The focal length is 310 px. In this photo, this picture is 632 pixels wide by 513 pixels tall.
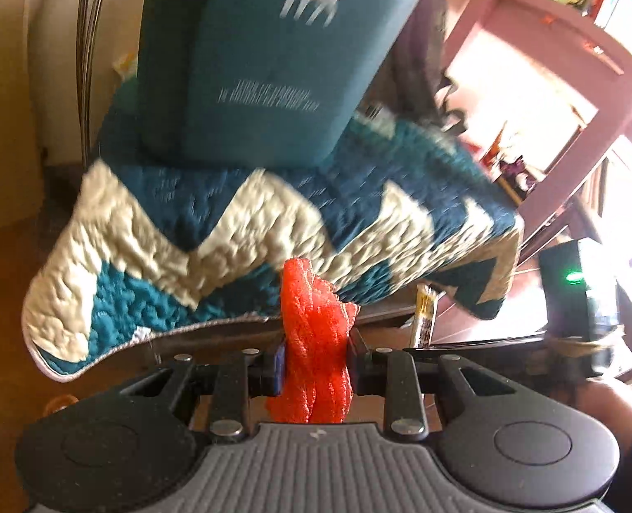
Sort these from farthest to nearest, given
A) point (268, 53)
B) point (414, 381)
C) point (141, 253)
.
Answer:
point (141, 253) → point (268, 53) → point (414, 381)

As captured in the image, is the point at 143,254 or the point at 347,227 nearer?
the point at 143,254

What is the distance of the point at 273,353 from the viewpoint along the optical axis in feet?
0.339

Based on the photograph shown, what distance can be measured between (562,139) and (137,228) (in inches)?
66.74

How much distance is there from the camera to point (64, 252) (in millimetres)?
174

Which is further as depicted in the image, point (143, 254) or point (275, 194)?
point (275, 194)

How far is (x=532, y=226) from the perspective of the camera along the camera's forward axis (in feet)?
1.642

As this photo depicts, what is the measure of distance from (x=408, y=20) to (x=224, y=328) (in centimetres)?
58.9

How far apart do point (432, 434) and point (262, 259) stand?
0.749 ft

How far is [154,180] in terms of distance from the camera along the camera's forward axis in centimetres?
21.3

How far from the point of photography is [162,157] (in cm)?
22.2

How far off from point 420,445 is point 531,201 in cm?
61.0

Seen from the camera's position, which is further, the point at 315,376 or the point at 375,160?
the point at 375,160

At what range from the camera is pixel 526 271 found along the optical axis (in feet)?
3.627

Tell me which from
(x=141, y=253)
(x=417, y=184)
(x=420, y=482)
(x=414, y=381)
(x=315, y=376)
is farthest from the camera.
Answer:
(x=417, y=184)

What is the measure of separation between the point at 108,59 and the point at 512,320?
53.10 inches

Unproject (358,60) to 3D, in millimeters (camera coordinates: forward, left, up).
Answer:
(197, -32, 147)

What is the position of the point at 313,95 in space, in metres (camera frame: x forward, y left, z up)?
(0.212, 0.002, 0.122)

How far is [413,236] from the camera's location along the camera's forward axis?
0.330 meters

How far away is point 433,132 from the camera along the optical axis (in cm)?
50.7

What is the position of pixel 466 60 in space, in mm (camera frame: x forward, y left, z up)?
(687, -437, 575)

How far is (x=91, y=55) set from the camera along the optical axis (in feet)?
1.180

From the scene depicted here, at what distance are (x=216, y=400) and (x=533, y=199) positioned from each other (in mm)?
630
